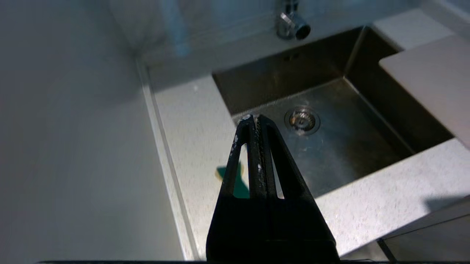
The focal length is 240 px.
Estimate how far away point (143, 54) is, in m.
0.60
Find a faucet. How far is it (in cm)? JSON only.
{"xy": [292, 26], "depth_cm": 62.9}
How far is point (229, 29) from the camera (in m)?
0.63
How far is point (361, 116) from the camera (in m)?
0.79
